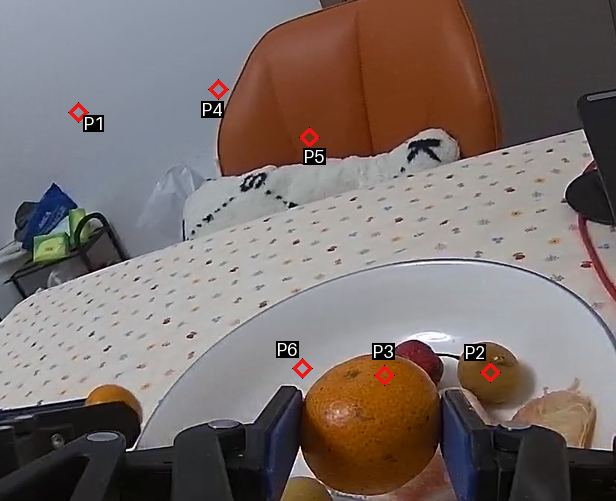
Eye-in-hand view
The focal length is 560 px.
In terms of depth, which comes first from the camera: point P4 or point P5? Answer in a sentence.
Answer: Between point P4 and point P5, the one that comes first in depth is point P5.
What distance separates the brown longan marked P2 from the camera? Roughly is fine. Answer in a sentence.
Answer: The brown longan marked P2 is at a depth of 0.21 m.
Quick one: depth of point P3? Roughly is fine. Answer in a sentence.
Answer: The range from the camera to point P3 is 0.13 m.
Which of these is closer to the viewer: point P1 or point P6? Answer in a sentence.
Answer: Of point P1 and point P6, the shallower in depth is point P6.
